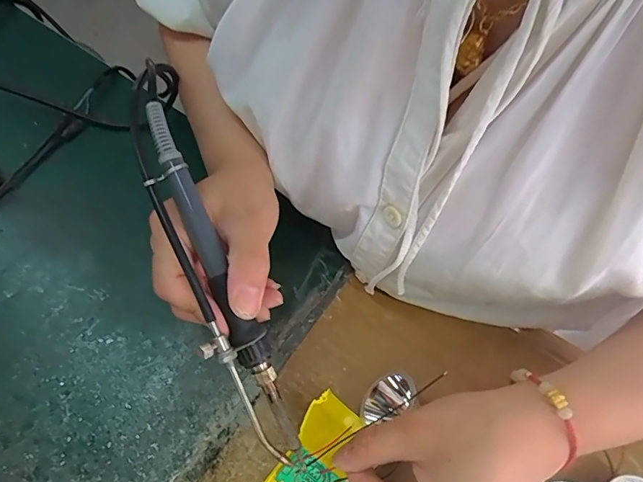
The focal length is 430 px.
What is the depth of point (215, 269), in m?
0.219
